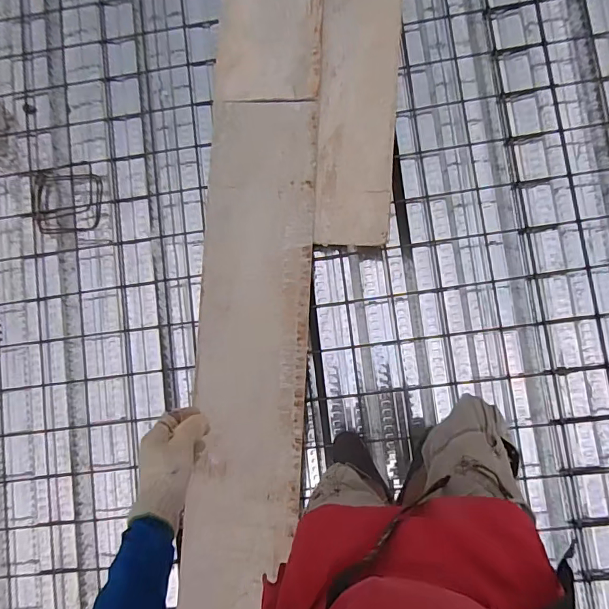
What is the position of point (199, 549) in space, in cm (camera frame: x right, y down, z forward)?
(-31.9, 74.8, 133.1)

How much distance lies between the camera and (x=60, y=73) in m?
1.699

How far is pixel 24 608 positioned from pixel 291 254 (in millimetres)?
1501

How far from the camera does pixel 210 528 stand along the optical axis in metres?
1.342

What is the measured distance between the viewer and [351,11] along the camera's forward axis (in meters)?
1.510

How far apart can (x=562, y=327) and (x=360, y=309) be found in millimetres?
620

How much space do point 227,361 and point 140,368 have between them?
0.322m

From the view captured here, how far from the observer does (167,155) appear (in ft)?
5.375

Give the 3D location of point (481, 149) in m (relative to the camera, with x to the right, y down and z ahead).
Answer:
(0.596, -0.519, 1.512)

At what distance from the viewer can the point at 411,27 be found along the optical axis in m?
1.593

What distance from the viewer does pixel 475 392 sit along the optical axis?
1.353 m

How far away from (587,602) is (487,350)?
2.531 feet

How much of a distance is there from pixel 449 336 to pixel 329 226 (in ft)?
1.681

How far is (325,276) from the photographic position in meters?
1.453

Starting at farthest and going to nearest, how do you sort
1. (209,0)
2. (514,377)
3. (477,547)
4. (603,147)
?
(209,0)
(603,147)
(514,377)
(477,547)

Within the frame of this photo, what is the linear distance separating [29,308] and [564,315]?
176.2 cm

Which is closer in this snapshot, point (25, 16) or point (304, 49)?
point (304, 49)

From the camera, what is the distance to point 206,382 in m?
1.371

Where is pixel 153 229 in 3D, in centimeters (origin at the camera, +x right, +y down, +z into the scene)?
(-51.3, -25.4, 155.5)

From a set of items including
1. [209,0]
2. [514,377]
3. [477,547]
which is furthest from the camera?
[209,0]

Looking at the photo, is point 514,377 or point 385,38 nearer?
point 514,377

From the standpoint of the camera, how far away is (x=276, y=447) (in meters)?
1.335

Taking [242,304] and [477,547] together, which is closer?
[477,547]
